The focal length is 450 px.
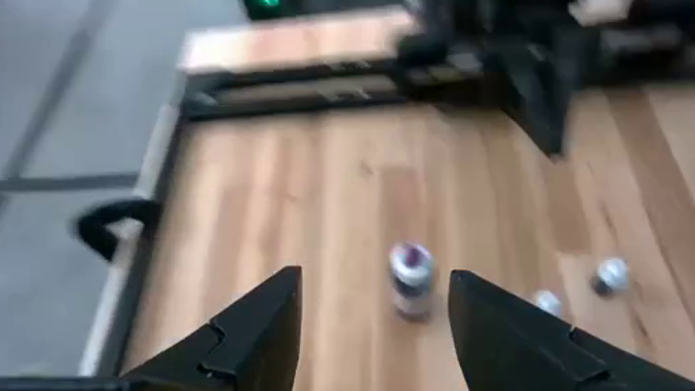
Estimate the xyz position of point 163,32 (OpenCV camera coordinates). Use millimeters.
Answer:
(-898, -796, 2200)

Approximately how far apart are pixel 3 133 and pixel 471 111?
7.298ft

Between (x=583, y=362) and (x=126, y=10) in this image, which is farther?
(x=126, y=10)

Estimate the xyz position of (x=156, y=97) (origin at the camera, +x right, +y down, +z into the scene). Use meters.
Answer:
(-0.825, -0.424, 1.941)

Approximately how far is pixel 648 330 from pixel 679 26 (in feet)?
1.13

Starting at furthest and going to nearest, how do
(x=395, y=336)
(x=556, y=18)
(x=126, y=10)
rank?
1. (x=126, y=10)
2. (x=395, y=336)
3. (x=556, y=18)

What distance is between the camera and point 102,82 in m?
2.06

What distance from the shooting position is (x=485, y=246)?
0.43 metres

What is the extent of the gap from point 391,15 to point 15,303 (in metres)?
1.60

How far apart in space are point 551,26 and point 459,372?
27.1 cm

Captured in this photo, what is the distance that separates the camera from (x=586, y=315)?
0.38m

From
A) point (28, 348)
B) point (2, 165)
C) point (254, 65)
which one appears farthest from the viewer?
point (2, 165)

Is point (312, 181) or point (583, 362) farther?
point (312, 181)

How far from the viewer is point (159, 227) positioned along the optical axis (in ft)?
1.63

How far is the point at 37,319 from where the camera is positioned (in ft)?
4.71

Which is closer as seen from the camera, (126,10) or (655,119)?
(655,119)

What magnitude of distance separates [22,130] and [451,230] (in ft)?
7.18

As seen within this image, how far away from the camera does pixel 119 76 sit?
2.07 metres

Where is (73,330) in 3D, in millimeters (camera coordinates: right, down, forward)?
(-876, 434, 1396)

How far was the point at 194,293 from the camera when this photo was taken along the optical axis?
445 mm

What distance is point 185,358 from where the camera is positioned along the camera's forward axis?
0.06 meters

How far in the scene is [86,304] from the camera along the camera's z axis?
4.741 feet
